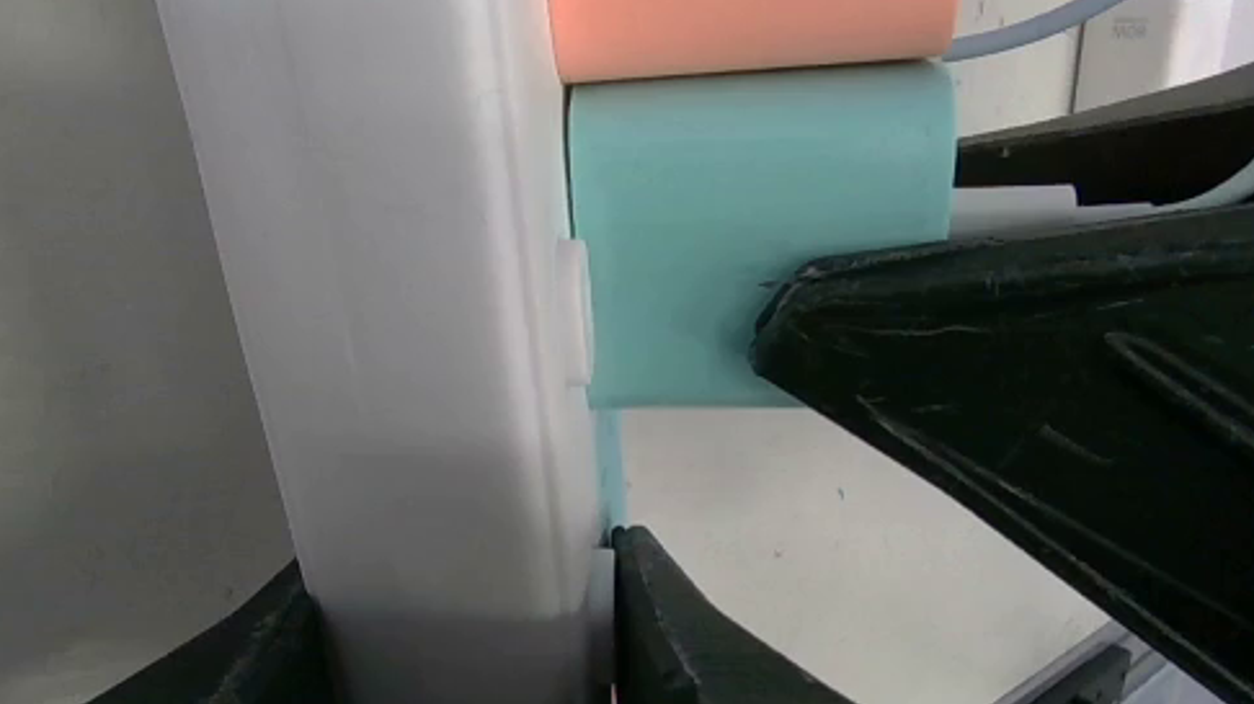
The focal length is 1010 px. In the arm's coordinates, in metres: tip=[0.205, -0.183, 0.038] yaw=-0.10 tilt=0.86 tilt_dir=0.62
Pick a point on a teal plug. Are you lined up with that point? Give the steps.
Teal plug: pixel (749, 235)
Where the gripper would land if lowered vertically: (369, 470)
Error right in the image ≈ 0.008 m
Error up in the image ≈ 0.049 m
Image right, in the arm's axes = (cos(yaw), sin(yaw)) = (cos(-0.10), sin(-0.10)) = (0.995, -0.100)
Image up, in the arm's axes = (-sin(yaw), cos(yaw)) = (0.100, 0.995)
Move = error right × image right + error up × image up = 0.008 × (0.995, -0.100) + 0.049 × (0.100, 0.995) = (0.013, 0.048) m
New position = tip + move = (0.205, -0.183) + (0.013, 0.048) = (0.218, -0.135) m
Distance to move = √(0.013² + 0.048²) = 0.050 m
Lined up (within 0.02 m)? 0.050 ≥ 0.02, so no
